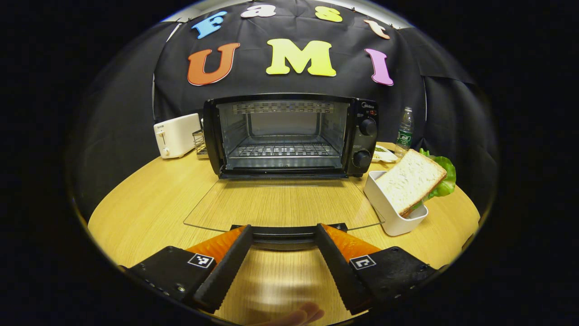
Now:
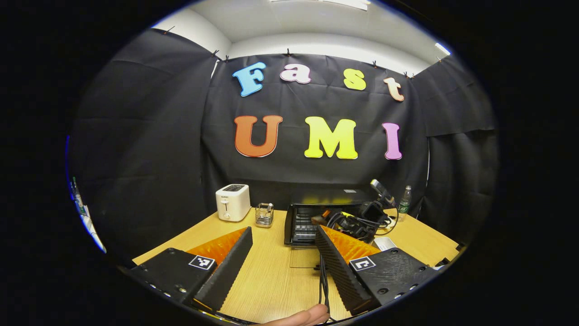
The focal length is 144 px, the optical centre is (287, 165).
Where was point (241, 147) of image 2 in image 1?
[194, 79]
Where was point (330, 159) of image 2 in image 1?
[300, 75]
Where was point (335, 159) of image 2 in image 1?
[307, 75]
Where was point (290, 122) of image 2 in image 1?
[249, 46]
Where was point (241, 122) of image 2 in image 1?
[194, 58]
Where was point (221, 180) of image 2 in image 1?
hidden
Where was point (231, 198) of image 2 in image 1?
[167, 126]
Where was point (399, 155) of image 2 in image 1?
[390, 82]
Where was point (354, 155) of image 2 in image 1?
[332, 73]
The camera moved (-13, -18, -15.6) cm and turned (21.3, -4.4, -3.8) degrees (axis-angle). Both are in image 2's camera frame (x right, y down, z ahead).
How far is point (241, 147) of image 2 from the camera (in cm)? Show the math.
Same point in image 1: (194, 79)
Lens distortion: too large to triangulate
Estimated depth ≈ 85.1 cm
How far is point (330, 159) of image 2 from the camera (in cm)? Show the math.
Same point in image 1: (300, 75)
Lens distortion: too large to triangulate
Estimated depth ≈ 82.3 cm
